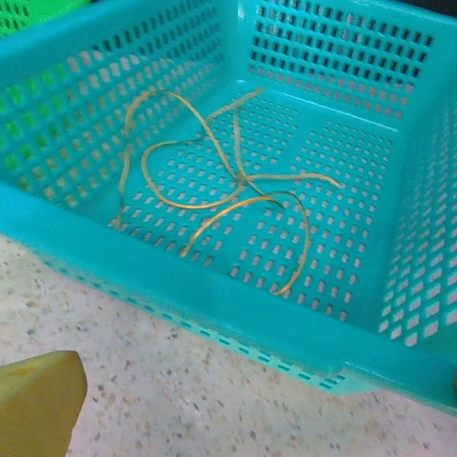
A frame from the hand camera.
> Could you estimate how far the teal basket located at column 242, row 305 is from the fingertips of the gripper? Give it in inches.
0.9 in.
